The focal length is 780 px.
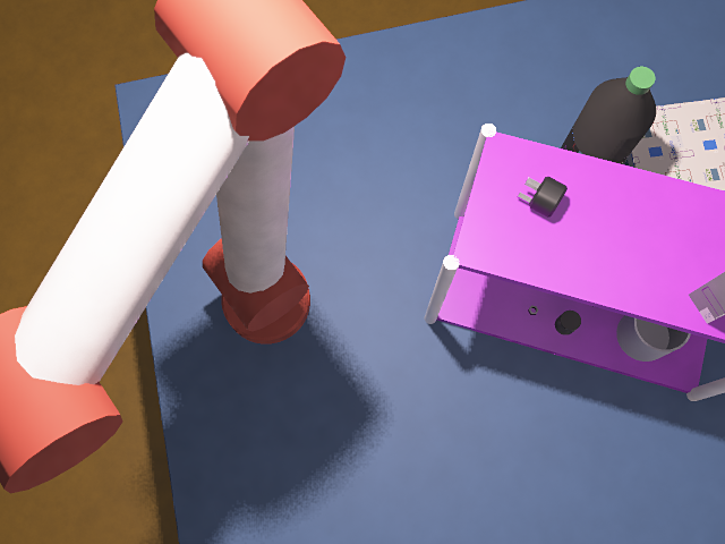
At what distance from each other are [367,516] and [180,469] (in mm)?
283

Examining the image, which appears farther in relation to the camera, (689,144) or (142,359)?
(142,359)

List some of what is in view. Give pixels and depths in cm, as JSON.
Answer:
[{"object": "cylinder", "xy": [568, 322], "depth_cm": 115.8}, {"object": "bottle", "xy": [614, 118], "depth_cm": 102.1}, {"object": "plug", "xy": [544, 195], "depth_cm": 90.9}]

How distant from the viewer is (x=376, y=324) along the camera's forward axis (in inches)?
47.49

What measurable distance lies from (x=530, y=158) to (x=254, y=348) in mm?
507

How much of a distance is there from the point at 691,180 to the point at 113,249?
3.076 ft

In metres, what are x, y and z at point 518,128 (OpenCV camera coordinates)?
(0.254, -0.235, 1.297)

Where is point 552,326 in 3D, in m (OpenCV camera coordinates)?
(0.284, 0.082, 1.192)

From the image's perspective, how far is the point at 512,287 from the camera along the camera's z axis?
3.965 feet

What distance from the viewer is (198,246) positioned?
124.1 cm

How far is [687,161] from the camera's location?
121.9cm

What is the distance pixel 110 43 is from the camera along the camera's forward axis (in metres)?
2.062

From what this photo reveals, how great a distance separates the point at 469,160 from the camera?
128.2 centimetres

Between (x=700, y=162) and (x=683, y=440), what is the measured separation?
0.416 meters

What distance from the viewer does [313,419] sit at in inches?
45.91

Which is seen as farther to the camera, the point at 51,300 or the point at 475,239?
the point at 475,239

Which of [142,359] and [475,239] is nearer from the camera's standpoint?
[475,239]

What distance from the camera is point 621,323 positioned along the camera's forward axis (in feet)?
3.854
